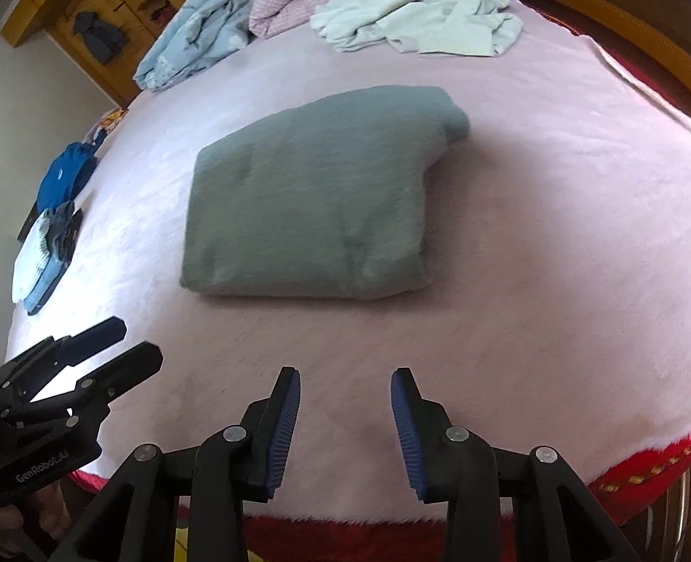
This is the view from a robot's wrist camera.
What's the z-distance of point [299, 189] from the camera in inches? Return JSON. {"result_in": 7.2}
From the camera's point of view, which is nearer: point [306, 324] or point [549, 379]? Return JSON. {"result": "point [549, 379]"}
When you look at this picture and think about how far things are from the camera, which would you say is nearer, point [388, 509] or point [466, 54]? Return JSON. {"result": "point [388, 509]"}
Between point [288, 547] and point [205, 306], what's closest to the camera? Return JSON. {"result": "point [288, 547]"}
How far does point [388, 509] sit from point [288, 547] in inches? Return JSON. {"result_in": 2.8}
